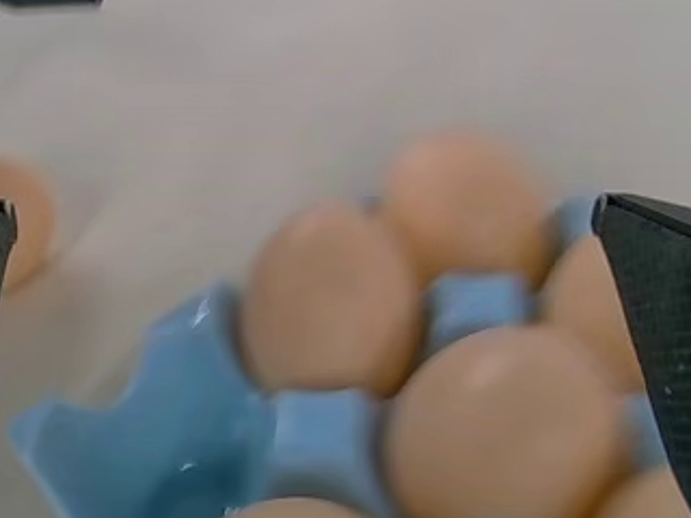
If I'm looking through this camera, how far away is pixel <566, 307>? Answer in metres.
0.197
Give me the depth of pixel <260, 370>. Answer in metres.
0.191
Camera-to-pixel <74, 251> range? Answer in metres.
0.257
